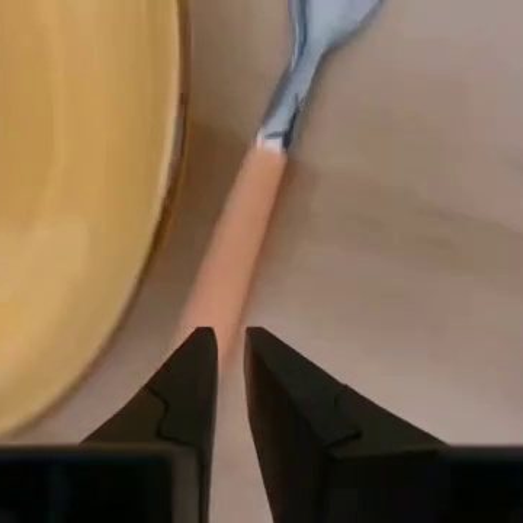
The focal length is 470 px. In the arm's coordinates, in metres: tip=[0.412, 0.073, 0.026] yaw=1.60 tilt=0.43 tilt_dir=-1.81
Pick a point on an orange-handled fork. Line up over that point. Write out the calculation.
Orange-handled fork: at (237, 238)
Where the gripper would land: (273, 302)
Offset right in the picture ≈ -0.010 m
Offset up in the picture ≈ 0.018 m
Picture right, in the arm's axes = (cos(yaw), sin(yaw)) = (cos(1.60), sin(1.60)) = (-0.029, 1.000)
Picture up, in the arm's axes = (-sin(yaw), cos(yaw)) = (-1.000, -0.029)
Move = offset right × picture right + offset up × picture up = -0.010 × (-0.029, 1.000) + 0.018 × (-1.000, -0.029) = (-0.018, -0.011) m
New position = tip + move = (0.412, 0.073) + (-0.018, -0.011) = (0.394, 0.062) m
Length of the move = √((-0.018)² + (-0.011)²) = 0.021 m
Lined up to begin with (within 0.02 m)? 0.021 ≥ 0.02, so no
